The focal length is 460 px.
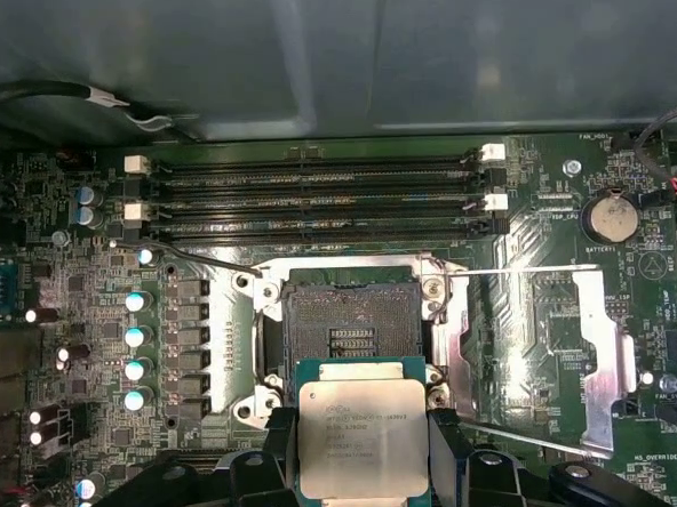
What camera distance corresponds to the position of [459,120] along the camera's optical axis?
7.54 inches

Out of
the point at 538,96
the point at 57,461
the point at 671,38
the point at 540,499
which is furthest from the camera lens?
the point at 57,461

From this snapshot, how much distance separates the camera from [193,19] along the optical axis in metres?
0.116

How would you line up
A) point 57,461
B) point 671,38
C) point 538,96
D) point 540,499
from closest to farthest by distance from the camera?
1. point 540,499
2. point 671,38
3. point 538,96
4. point 57,461

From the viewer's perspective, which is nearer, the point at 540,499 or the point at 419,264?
the point at 540,499

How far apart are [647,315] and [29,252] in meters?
0.274

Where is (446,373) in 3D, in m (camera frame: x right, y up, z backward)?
(0.044, -0.050, -0.187)

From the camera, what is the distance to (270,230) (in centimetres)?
19.9

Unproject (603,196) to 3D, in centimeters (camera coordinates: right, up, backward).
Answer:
(11.3, 2.4, -19.3)

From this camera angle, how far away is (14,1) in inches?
4.21

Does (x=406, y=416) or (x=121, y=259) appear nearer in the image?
(x=406, y=416)

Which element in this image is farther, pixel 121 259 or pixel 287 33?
pixel 121 259

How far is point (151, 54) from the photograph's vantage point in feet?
0.438

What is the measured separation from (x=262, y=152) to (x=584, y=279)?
15.2cm

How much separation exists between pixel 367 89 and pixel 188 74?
0.061m

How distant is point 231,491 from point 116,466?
0.403 ft

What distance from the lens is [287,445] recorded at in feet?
0.419

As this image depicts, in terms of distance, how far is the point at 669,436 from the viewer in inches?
7.56

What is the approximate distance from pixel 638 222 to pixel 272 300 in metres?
0.162

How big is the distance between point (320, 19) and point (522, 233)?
0.422 ft

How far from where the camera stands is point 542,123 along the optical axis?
0.196 metres

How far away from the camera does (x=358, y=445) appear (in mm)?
152

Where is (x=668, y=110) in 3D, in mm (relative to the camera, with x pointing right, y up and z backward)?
(136, 59, -186)
